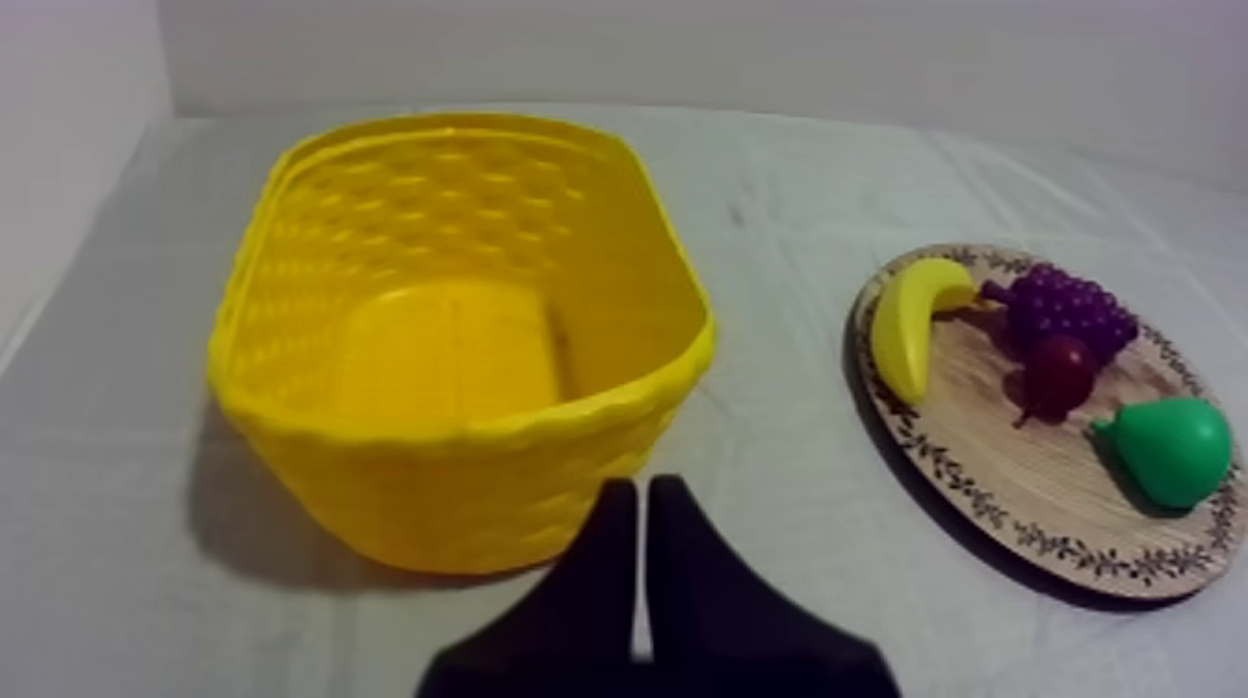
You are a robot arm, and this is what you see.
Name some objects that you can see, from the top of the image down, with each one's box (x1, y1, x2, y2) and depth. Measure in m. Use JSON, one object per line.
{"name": "yellow plastic basket", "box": [208, 115, 713, 574], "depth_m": 0.409}
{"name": "wooden plate", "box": [852, 245, 1246, 600], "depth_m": 0.363}
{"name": "yellow toy banana", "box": [871, 258, 977, 405], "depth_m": 0.394}
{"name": "purple toy grapes", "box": [981, 264, 1138, 368], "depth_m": 0.429}
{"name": "dark red toy fruit", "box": [1014, 334, 1099, 427], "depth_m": 0.389}
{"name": "green toy pear", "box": [1092, 397, 1233, 509], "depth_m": 0.332}

